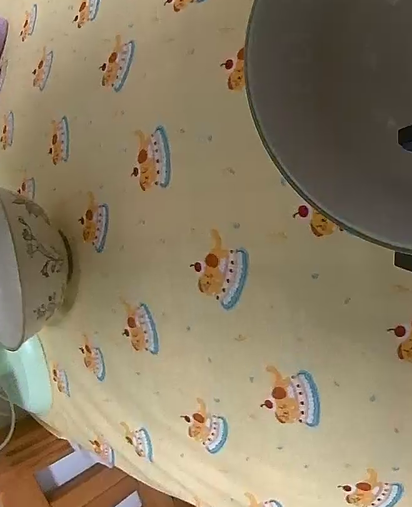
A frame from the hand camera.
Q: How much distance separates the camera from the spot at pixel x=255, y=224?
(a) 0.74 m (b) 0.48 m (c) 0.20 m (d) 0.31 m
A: c
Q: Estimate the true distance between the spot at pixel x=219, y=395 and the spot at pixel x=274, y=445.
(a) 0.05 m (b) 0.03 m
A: a
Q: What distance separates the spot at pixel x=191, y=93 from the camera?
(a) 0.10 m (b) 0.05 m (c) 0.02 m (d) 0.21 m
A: d
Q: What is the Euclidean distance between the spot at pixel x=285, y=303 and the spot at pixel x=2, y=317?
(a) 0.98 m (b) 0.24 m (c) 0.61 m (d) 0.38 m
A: b
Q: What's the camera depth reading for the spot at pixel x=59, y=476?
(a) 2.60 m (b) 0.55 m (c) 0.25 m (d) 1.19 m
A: b
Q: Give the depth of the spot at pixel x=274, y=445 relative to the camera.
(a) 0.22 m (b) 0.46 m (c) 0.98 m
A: a
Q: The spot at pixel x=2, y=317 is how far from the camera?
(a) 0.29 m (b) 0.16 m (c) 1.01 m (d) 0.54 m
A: a
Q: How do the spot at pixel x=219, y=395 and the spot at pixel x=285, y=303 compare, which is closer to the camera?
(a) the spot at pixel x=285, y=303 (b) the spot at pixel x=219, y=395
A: a
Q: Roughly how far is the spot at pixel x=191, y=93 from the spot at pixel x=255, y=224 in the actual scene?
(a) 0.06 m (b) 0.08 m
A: b
